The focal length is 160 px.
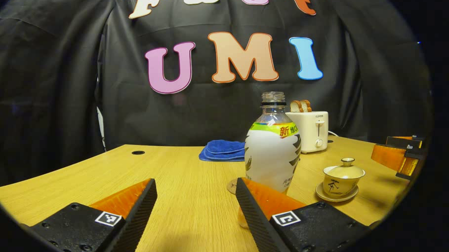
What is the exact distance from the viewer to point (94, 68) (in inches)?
22.64

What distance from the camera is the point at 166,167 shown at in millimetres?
424

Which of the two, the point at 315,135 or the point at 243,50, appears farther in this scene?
the point at 243,50

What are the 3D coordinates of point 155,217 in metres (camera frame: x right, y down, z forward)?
(-0.097, 0.167, 0.191)

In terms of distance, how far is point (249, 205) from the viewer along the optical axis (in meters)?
0.109

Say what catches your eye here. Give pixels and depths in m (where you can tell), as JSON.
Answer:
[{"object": "wooden table", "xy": [177, 167], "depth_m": 0.431}, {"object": "clear water bottle", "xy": [271, 155]}, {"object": "pale teacup", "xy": [342, 177]}, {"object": "round coaster", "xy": [232, 186], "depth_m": 0.318}]

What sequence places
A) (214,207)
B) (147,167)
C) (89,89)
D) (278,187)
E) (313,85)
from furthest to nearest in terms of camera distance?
(313,85) → (89,89) → (147,167) → (214,207) → (278,187)

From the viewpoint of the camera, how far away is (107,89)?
0.625 metres

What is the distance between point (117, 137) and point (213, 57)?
695 millimetres

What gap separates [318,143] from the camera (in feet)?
1.575

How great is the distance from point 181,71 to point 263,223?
2.580 feet

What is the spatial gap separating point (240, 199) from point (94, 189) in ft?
1.027

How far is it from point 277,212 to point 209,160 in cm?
42.7

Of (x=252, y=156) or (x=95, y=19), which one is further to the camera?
(x=95, y=19)

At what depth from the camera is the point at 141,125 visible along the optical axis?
0.727m

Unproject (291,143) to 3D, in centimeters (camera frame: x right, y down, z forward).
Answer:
(6.5, 2.0, 14.2)

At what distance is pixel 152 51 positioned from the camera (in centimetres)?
70.1

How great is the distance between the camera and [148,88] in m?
0.726
